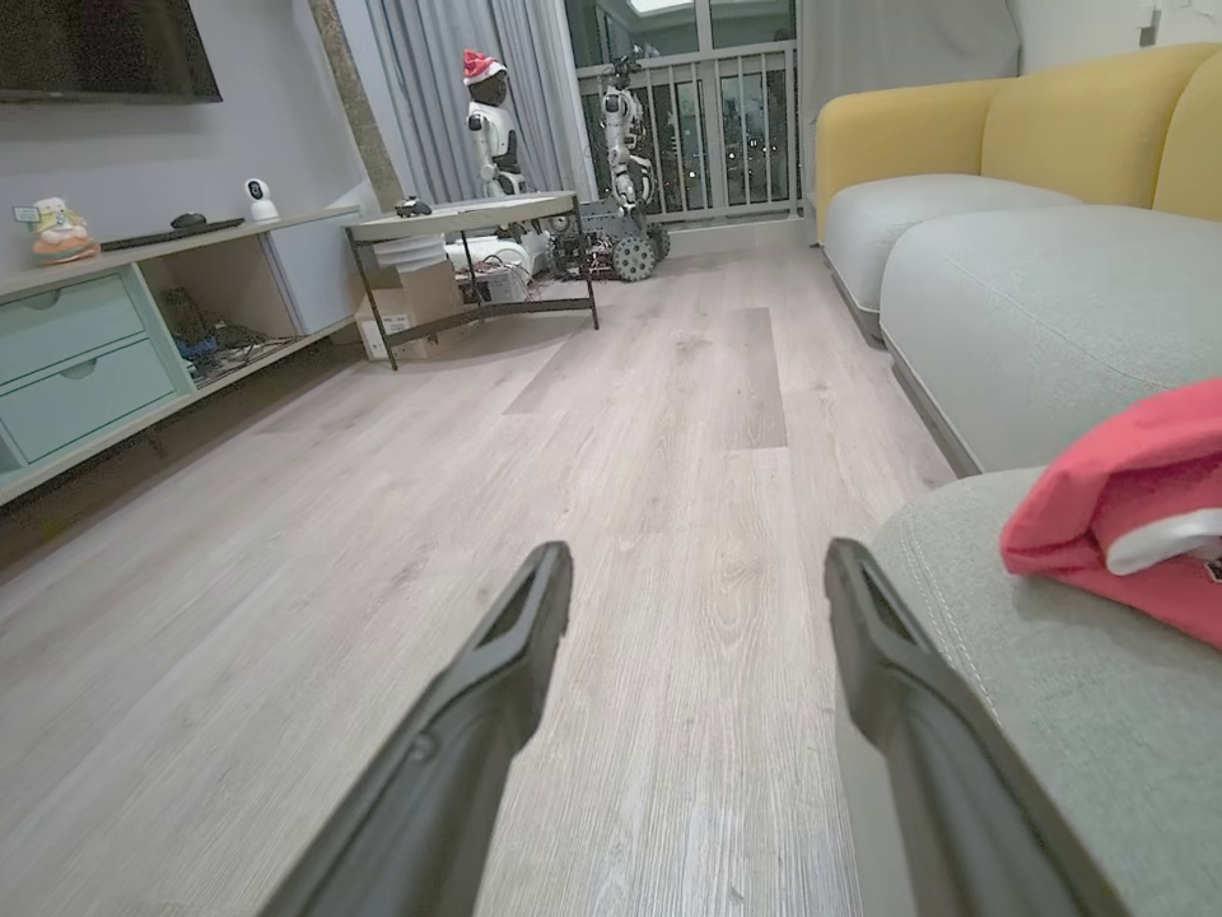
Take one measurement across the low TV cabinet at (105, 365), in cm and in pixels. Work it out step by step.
Physical size: about 38.2 cm
Edges: (54, 267), (140, 431)
Size in the image = sqrt((140 - 54)^2 + (431 - 267)^2) = 185 px
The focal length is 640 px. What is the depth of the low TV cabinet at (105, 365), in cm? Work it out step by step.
Distance = focal length * physical size / size in the image = 640 * 38.2 / 185 = 132.2 cm
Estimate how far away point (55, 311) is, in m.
1.298
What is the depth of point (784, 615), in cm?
88.2
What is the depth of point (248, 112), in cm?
234.2
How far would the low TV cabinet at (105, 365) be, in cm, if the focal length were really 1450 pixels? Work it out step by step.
Distance = focal length * physical size / size in the image = 1450 * 38.2 / 185 = 299.4 cm
